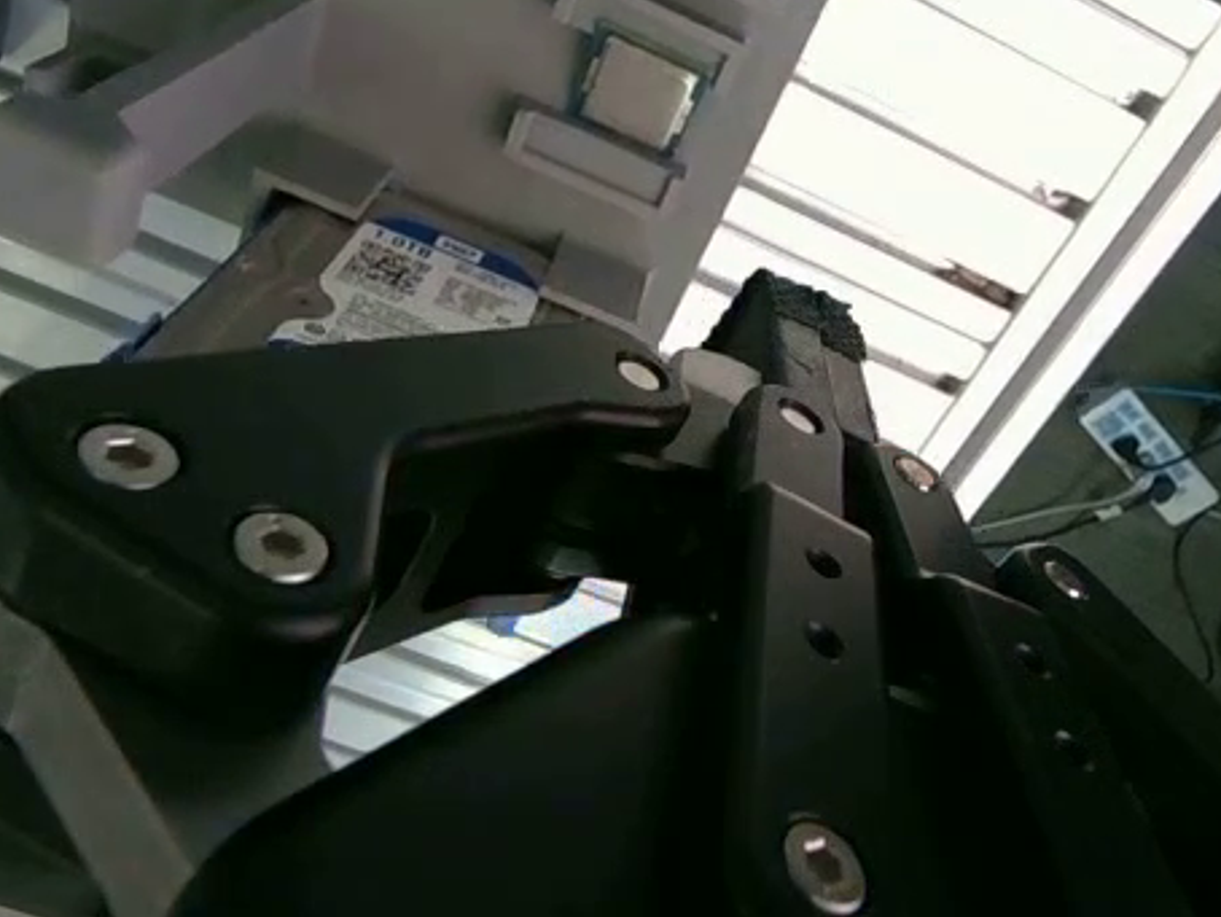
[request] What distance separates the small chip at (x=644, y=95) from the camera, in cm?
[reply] Around 33.4 cm.
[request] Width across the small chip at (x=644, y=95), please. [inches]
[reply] Maybe 1.3 in.
